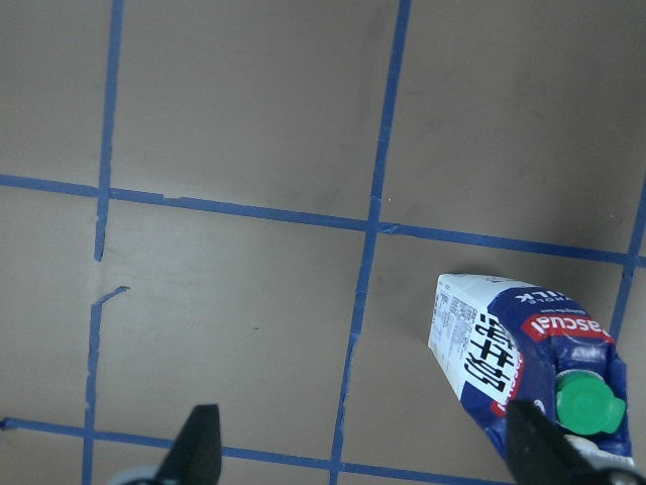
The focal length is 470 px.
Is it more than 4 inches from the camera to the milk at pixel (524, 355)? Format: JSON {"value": true}
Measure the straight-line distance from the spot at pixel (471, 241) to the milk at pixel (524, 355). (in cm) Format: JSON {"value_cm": 16.6}
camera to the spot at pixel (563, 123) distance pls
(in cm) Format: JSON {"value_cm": 40.8}
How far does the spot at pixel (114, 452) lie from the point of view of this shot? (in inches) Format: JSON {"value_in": 18.3}
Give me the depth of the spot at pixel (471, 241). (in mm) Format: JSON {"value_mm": 426}
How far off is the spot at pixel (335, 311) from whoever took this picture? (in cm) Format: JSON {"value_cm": 43.9}
